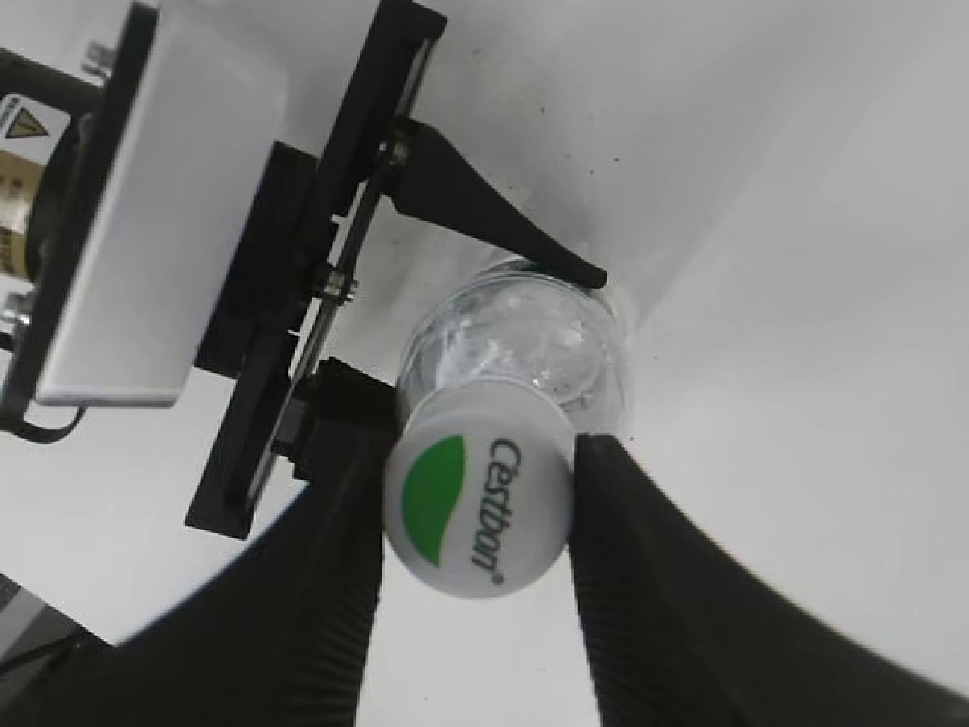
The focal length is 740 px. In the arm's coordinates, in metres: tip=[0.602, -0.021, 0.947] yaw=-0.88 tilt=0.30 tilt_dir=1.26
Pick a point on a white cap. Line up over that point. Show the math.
White cap: pixel (477, 508)
Spot straight below the gripper: (480, 491)
Gap right in the picture ≈ 0.001 m
Gap up in the picture ≈ 0.001 m
Picture right, in the arm's axes = (cos(yaw), sin(yaw)) = (cos(-0.88), sin(-0.88)) = (0.637, -0.771)
Picture up, in the arm's axes = (-sin(yaw), cos(yaw)) = (0.771, 0.637)
Move = gap right · picture right + gap up · picture up = 0.001 · (0.637, -0.771) + 0.001 · (0.771, 0.637) = (0.001, 0.000) m
New position = tip + move = (0.602, -0.021) + (0.001, 0.000) = (0.603, -0.021) m
Length of the move = √(0.001² + 0.000²) = 0.001 m
Lined up before the move (within 0.02 m)? 0.001 < 0.02, so yes
